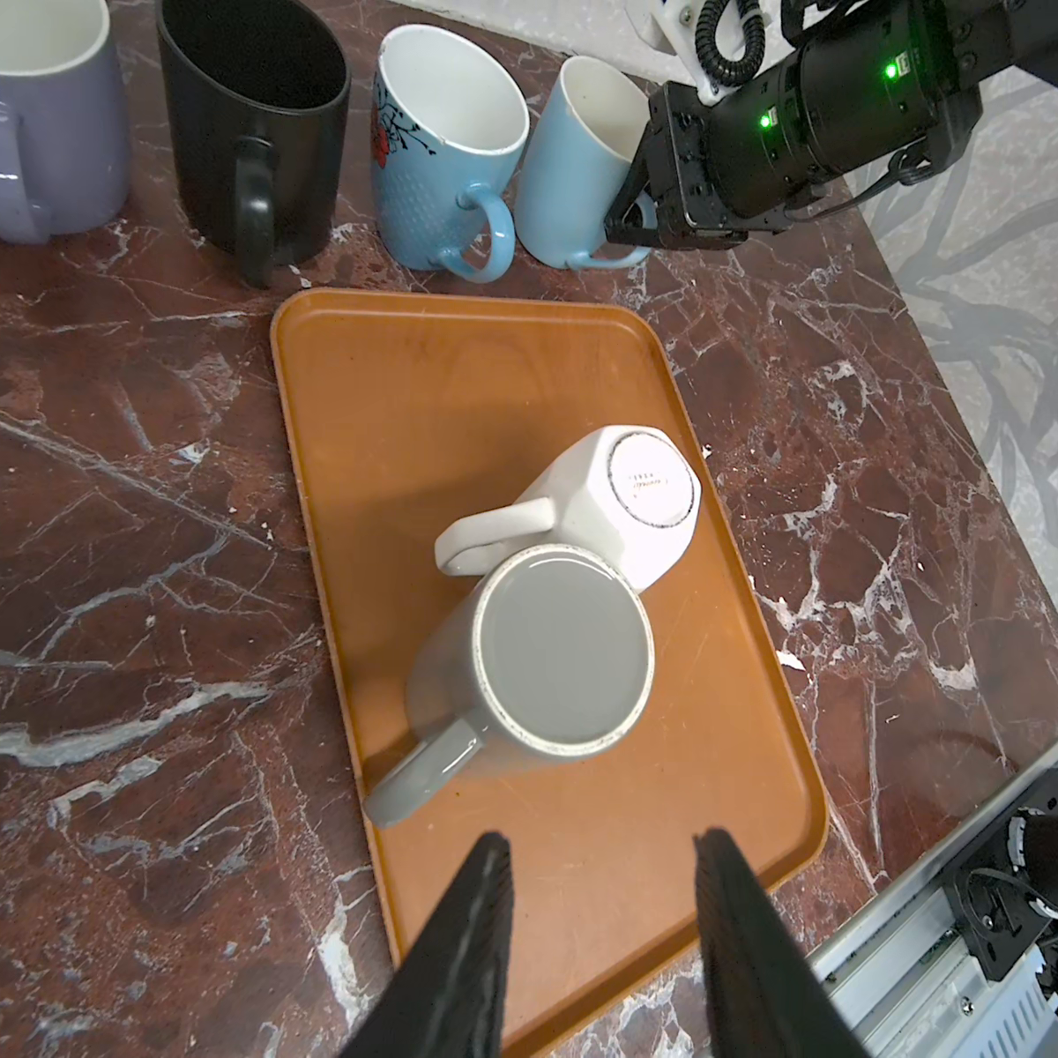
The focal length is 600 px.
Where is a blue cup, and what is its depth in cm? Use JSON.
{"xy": [458, 78], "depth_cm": 34.5}
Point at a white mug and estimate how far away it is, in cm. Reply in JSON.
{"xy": [616, 497], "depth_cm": 26.2}
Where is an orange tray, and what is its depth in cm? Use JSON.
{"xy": [440, 394], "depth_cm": 36.7}
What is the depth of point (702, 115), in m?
0.309
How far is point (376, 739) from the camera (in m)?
0.284
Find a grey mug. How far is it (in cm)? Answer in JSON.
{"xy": [533, 666], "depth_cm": 21.5}
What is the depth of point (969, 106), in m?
0.253
